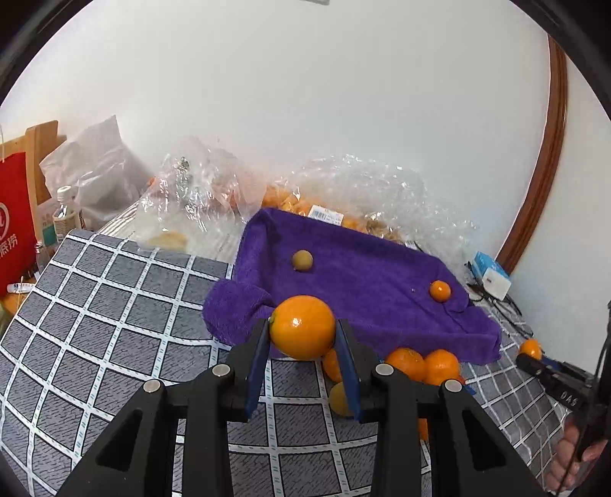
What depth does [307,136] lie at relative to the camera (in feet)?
1.39

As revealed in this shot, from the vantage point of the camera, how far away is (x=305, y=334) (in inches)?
4.18

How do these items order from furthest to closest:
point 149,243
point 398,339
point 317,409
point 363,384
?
point 149,243, point 398,339, point 317,409, point 363,384

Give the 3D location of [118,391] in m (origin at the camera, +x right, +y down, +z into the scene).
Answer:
(-0.123, 0.085, 0.104)

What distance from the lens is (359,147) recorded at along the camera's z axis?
435 mm

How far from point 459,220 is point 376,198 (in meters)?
0.20

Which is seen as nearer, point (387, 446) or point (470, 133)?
point (387, 446)

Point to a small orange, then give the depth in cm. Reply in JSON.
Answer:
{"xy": [440, 291], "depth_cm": 31.1}

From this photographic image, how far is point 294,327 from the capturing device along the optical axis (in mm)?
107

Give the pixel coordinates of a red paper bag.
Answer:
(14, 213)

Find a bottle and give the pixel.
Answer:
(66,218)

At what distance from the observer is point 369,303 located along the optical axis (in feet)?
0.88

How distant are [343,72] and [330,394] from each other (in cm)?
52.1

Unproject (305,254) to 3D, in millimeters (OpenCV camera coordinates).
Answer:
(5, -12, 274)

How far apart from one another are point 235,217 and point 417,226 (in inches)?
14.09

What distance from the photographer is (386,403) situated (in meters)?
0.06

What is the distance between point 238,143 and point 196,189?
19.8cm

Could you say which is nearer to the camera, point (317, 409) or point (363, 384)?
point (363, 384)

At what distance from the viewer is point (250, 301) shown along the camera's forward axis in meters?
0.16

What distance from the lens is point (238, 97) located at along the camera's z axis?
372 mm

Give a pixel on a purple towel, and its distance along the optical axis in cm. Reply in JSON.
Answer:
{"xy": [366, 275], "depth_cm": 31.9}

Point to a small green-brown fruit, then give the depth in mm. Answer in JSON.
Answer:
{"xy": [302, 261], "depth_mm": 270}
